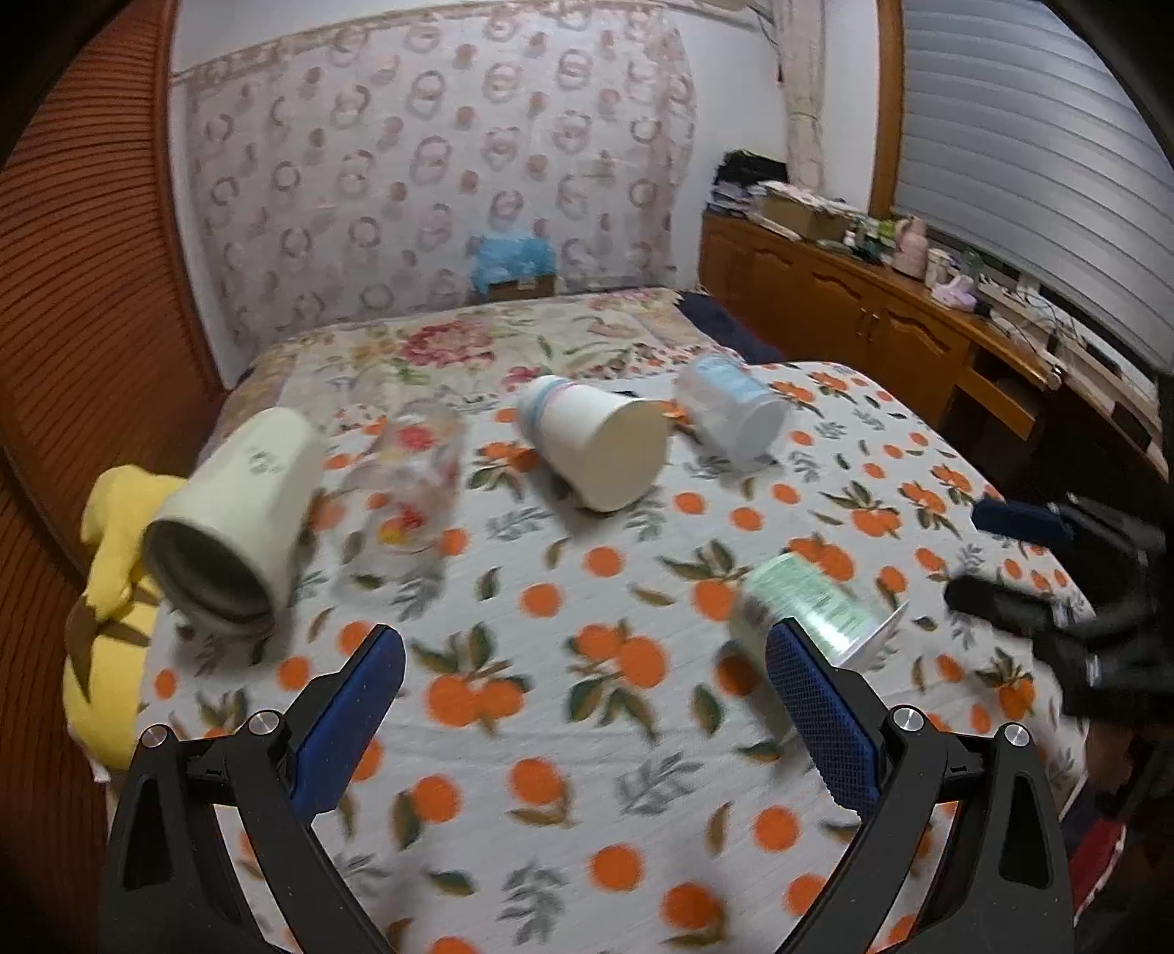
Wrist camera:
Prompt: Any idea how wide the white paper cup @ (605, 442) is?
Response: 5.9 centimetres

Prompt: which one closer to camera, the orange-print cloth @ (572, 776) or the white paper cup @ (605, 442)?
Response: the orange-print cloth

